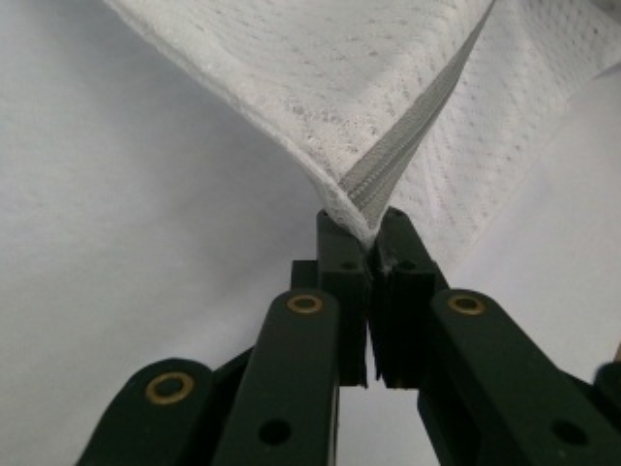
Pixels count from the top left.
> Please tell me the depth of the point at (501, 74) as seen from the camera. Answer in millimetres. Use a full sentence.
Along the camera's viewing axis, the point at (501, 74) is 189mm out.
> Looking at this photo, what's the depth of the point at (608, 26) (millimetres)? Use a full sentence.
Measured from the camera, the point at (608, 26) is 230mm away.
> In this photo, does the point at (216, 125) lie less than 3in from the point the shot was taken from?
No.
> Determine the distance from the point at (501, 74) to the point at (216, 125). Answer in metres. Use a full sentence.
The distance of the point at (501, 74) from the point at (216, 125) is about 0.136m.
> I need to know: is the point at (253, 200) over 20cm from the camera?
No.
